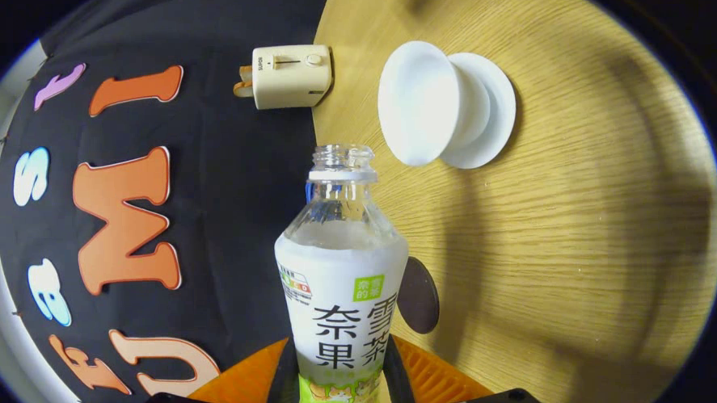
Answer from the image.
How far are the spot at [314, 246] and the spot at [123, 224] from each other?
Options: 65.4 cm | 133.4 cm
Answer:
65.4 cm
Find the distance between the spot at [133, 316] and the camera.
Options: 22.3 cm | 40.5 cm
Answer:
40.5 cm
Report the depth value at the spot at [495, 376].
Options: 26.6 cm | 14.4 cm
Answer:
14.4 cm
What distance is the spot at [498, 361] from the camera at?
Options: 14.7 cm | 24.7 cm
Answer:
14.7 cm
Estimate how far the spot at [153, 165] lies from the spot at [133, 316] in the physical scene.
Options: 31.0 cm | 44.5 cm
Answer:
44.5 cm
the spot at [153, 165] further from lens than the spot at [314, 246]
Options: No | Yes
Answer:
Yes
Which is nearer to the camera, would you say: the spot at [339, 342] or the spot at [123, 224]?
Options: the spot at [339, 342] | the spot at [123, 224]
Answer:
the spot at [339, 342]
